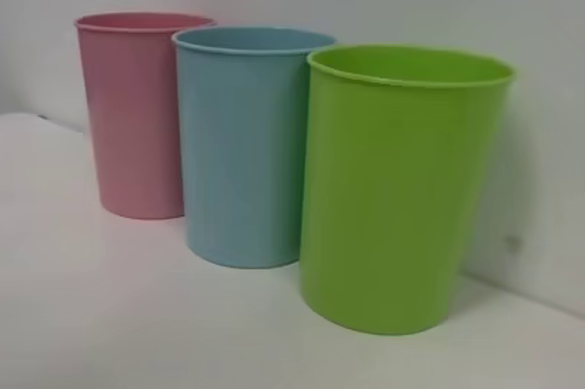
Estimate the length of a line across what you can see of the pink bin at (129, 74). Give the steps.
Actual size ≈ 26.3 cm
Edge pixels: (144, 13), (144, 218)
Size in pixels = 218 - 13 = 205 px
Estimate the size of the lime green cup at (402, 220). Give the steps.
Actual size ≈ 26.4 cm
Edge pixels: (397, 334), (412, 48)
Size in pixels = √((412 - 397)² + (334 - 48)²) = 286 px
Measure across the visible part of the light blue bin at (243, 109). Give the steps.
Actual size ≈ 26.4 cm
Edge pixels: (247, 267), (254, 28)
Size in pixels = √((254 - 247)² + (267 - 28)²) = 239 px
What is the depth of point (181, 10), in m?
0.72
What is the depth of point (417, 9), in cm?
52.8
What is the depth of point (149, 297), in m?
0.55
